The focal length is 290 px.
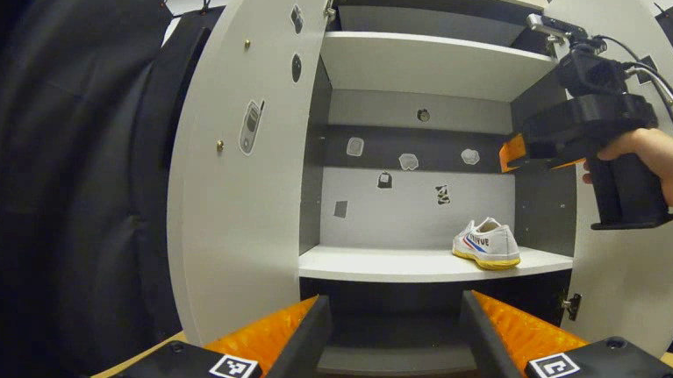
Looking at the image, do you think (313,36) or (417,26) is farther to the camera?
(417,26)

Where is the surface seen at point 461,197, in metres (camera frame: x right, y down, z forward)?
(0.315, 0.029, 0.659)

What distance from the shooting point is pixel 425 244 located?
2.196ft

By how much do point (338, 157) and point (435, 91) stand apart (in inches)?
12.89

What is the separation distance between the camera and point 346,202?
0.695 meters

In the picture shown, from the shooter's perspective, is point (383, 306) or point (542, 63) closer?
point (542, 63)

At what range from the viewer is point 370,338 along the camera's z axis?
585mm

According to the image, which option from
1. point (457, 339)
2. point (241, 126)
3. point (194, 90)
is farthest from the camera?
point (457, 339)

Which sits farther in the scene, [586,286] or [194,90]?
[586,286]

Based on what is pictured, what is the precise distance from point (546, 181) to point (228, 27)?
630 mm

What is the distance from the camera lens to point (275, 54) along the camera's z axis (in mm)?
266

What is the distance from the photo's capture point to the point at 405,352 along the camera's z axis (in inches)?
20.03

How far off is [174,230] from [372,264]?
1.257ft

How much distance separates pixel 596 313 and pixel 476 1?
765 millimetres

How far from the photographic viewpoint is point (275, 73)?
280mm

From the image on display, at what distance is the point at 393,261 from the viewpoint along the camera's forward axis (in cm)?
50.0

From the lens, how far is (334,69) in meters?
0.620

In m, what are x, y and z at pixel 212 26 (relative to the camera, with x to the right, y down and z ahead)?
(-0.671, -0.871, 1.079)

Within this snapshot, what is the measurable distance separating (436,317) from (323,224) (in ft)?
1.397

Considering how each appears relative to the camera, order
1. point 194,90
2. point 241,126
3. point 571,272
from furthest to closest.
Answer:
1. point 571,272
2. point 241,126
3. point 194,90

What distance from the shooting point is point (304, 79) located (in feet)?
1.283

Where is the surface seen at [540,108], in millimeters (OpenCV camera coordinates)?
(458, -208, 493)

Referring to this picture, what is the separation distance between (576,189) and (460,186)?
1.027 ft
